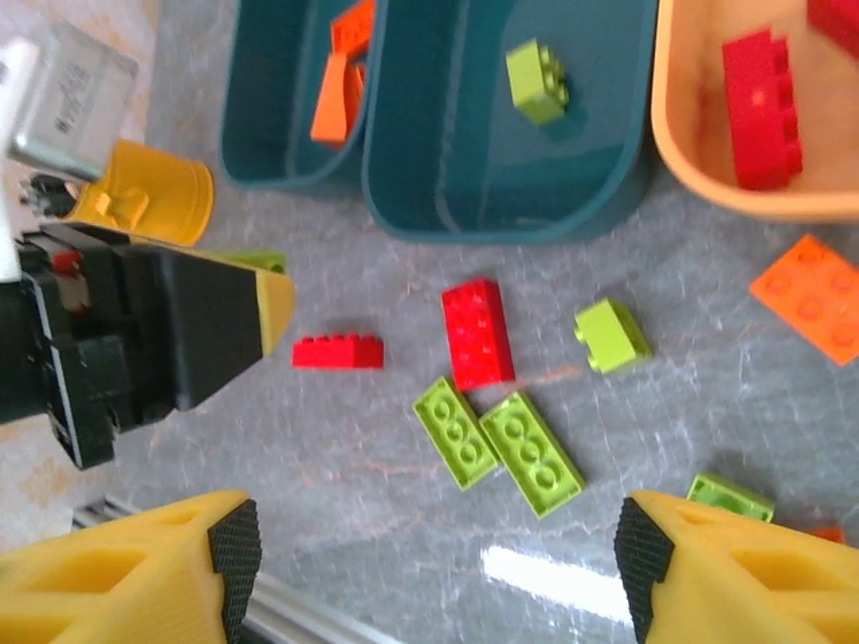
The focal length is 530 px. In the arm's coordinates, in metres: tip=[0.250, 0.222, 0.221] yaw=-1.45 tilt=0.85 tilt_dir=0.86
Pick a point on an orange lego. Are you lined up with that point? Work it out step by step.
Orange lego: at (810, 287)
Spot straight below the gripper: (693, 433)
Error right in the image: about 0.053 m
Error up in the image: about 0.064 m
Image right, in the arm's axes = (cos(yaw), sin(yaw)) = (cos(-1.45), sin(-1.45)) = (0.121, -0.993)
Image up, in the arm's axes = (-sin(yaw), cos(yaw)) = (0.993, 0.121)
Move = error right * image right + error up * image up = 0.053 * (0.121, -0.993) + 0.064 * (0.993, 0.121) = (0.070, -0.045) m
Goal = tip + move = (0.250, 0.222) + (0.070, -0.045) = (0.320, 0.177) m
Distance to move = sqrt(0.070^2 + (-0.045)^2) = 0.083 m
Lined up (within 0.02 m)? 0.083 >= 0.02, so no
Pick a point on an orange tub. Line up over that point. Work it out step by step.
Orange tub: at (690, 108)
Spot straight below the gripper: (693, 433)
Error right in the image: about 0.016 m
Error up in the image: about 0.151 m
Image right, in the arm's axes = (cos(yaw), sin(yaw)) = (cos(-1.45), sin(-1.45)) = (0.121, -0.993)
Image up, in the arm's axes = (-sin(yaw), cos(yaw)) = (0.993, 0.121)
Move = error right * image right + error up * image up = 0.016 * (0.121, -0.993) + 0.151 * (0.993, 0.121) = (0.152, 0.002) m
Goal = tip + move = (0.250, 0.222) + (0.152, 0.002) = (0.402, 0.224) m
Distance to move = sqrt(0.152^2 + 0.002^2) = 0.152 m
Lined up to begin with (within 0.02 m)? 0.152 >= 0.02, so no
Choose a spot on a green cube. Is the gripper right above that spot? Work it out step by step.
Green cube: at (443, 409)
Spot straight below the gripper: (693, 433)
Error right in the image: about -0.145 m
Error up in the image: about 0.010 m
Image right, in the arm's axes = (cos(yaw), sin(yaw)) = (cos(-1.45), sin(-1.45)) = (0.121, -0.993)
Image up, in the arm's axes = (-sin(yaw), cos(yaw)) = (0.993, 0.121)
Move = error right * image right + error up * image up = -0.145 * (0.121, -0.993) + 0.010 * (0.993, 0.121) = (-0.008, 0.145) m
Goal = tip + move = (0.250, 0.222) + (-0.008, 0.145) = (0.242, 0.367) m
Distance to move = sqrt((-0.008)^2 + 0.145^2) = 0.145 m
Lined up (within 0.02 m)? 0.145 >= 0.02, so no
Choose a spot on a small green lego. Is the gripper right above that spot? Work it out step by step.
Small green lego: at (544, 472)
Spot straight below the gripper: (693, 433)
Error right in the image: about -0.076 m
Error up in the image: about -0.024 m
Image right, in the arm's axes = (cos(yaw), sin(yaw)) = (cos(-1.45), sin(-1.45)) = (0.121, -0.993)
Image up, in the arm's axes = (-sin(yaw), cos(yaw)) = (0.993, 0.121)
Move = error right * image right + error up * image up = -0.076 * (0.121, -0.993) + (-0.024) * (0.993, 0.121) = (-0.033, 0.073) m
Goal = tip + move = (0.250, 0.222) + (-0.033, 0.073) = (0.217, 0.295) m
Distance to move = sqrt((-0.033)^2 + 0.073^2) = 0.080 m
Lined up (within 0.02 m)? 0.080 >= 0.02, so no
